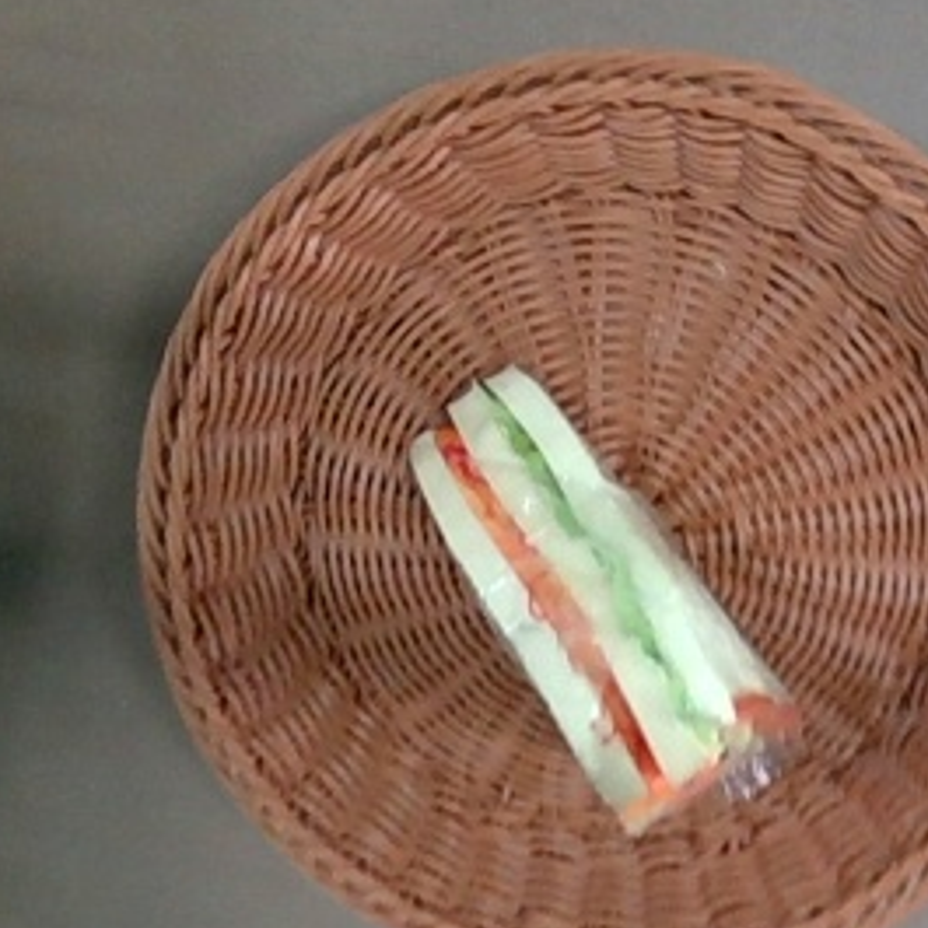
Was the camera aimed too far right to have the sandwich at 653,684 centred?
no
Which edge of the photo, left or right, is the basket at 786,323 farther from?
left
